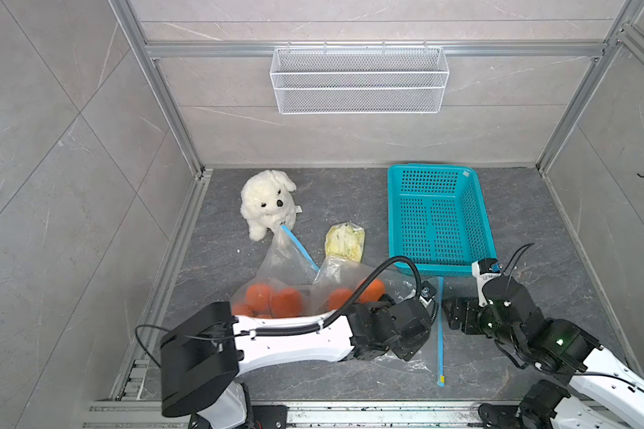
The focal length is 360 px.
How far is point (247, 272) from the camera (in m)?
0.986
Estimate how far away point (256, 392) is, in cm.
79.7
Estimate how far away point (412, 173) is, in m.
1.101
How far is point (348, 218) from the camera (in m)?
1.095
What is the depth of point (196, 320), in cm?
46.6
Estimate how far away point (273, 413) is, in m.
0.764
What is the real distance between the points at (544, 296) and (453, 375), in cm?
32.6
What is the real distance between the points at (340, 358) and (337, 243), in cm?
47.5
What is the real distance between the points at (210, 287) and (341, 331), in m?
0.548
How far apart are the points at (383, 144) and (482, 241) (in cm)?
45.6
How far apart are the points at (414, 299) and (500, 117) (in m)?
0.760
